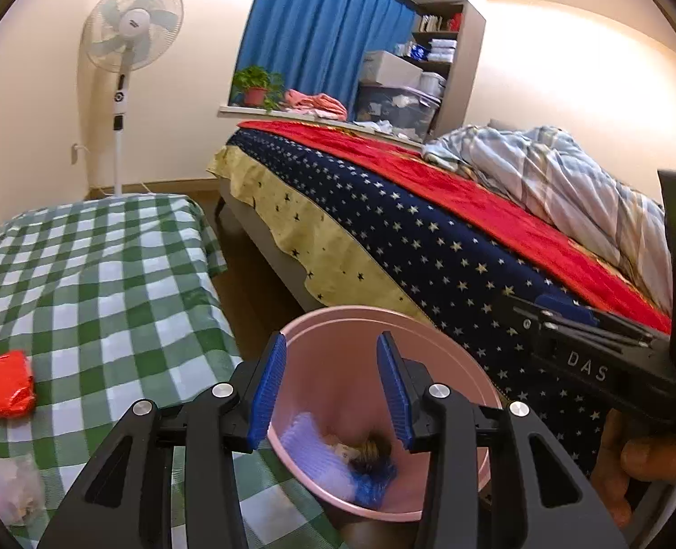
Q: I need to know which is nearer the camera, the surface at (443,194) or the surface at (130,139). Reply in plain English.
A: The surface at (443,194), it seems.
Q: checking depth order, the surface at (508,410) or the surface at (129,315) nearer the camera? Reply in plain English.
A: Closer: the surface at (508,410)
Q: Which lies at a shorter distance from the camera: the surface at (480,240) or the surface at (333,164)? Reply in plain English.
A: Looks like the surface at (480,240).
Q: Kindly provide the distance between the surface at (508,410) and the surface at (443,194). Reply in plain English.
A: 13.7 in
Q: What is the depth value of the surface at (363,375)? Reply in plain English.
A: Approximately 14.3 in.
Q: I'm wondering how far the surface at (333,164) is from the surface at (129,315). Reply in plain English.
A: Roughly 16.0 in.
